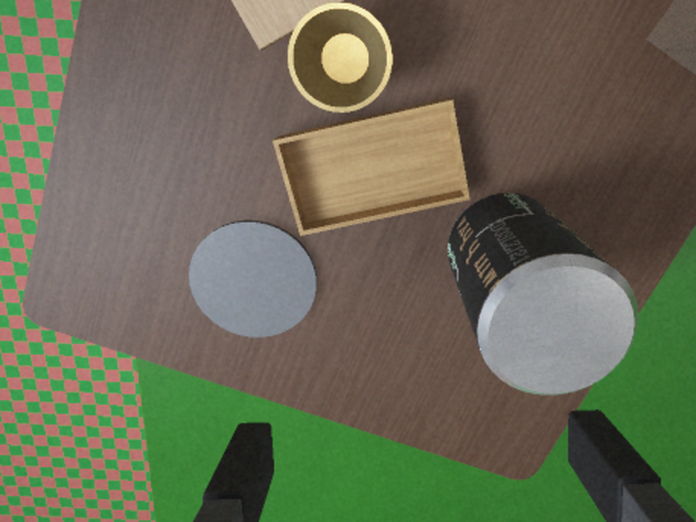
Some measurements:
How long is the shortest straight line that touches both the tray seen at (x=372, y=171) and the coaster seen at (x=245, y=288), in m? Around 0.010 metres
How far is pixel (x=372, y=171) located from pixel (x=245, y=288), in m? Around 0.118 metres
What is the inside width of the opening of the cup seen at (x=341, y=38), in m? Around 0.047 metres
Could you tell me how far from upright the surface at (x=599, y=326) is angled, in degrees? Around 90 degrees
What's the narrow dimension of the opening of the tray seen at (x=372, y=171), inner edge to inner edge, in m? Around 0.055 metres
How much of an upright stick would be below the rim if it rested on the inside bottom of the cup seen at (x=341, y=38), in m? Around 0.044 metres
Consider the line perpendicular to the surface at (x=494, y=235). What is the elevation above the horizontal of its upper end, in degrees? Around 0 degrees
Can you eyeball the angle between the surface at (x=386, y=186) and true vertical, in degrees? Around 90 degrees
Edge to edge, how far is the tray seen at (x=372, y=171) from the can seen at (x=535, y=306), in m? Around 0.008 metres
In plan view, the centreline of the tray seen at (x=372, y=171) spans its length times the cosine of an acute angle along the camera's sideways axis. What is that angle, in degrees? Around 14 degrees
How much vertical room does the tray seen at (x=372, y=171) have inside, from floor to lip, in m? Around 0.015 metres
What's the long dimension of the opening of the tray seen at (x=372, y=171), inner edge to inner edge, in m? Around 0.101 metres
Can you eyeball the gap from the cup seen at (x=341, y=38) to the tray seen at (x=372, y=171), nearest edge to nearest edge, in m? Around 0.015 metres
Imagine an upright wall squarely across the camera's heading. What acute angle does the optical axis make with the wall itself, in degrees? Around 23 degrees
